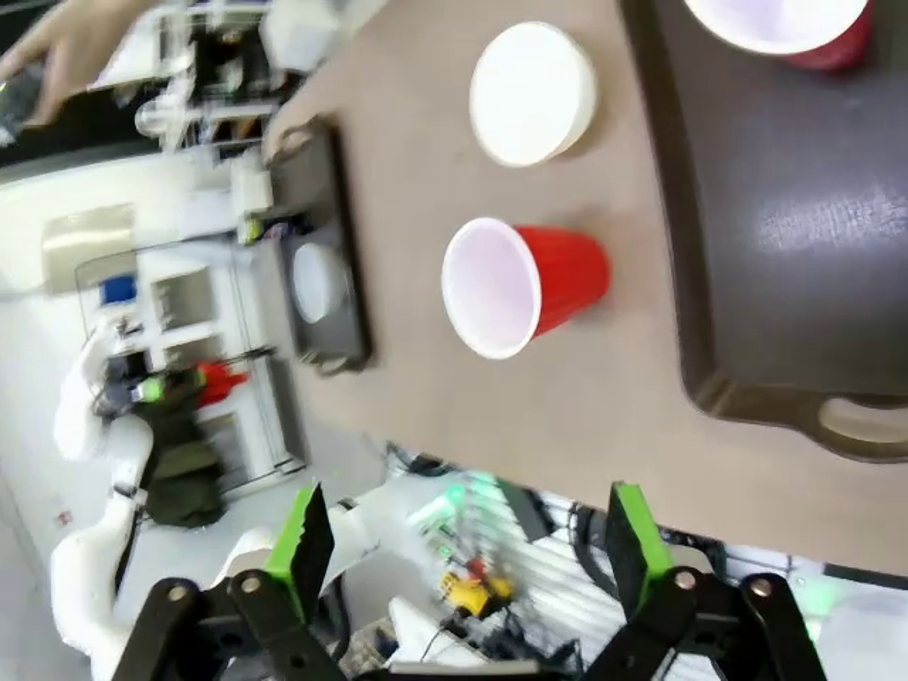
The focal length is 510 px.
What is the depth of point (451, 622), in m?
0.972
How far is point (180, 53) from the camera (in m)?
2.208
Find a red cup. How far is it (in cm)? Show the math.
Position in the image: (515, 283)
Opposite edges: (448, 316), (577, 233)
Size in pixels = sqrt((577 - 448)**2 + (316 - 233)**2) = 153 px
Physical size ~ 11.8 cm
Depth = focal length * physical size / size in pixels = 510 * 11.8 / 153 = 39.3 cm
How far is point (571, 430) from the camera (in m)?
0.477
